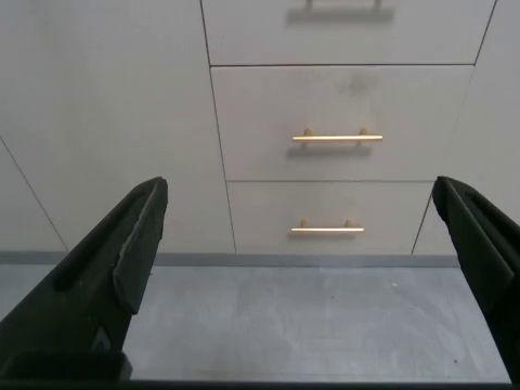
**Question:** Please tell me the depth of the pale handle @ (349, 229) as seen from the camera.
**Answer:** 78.9 centimeters

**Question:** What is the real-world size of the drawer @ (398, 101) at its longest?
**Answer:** 40.7 centimeters

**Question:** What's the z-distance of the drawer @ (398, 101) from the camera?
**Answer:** 58.3 centimeters

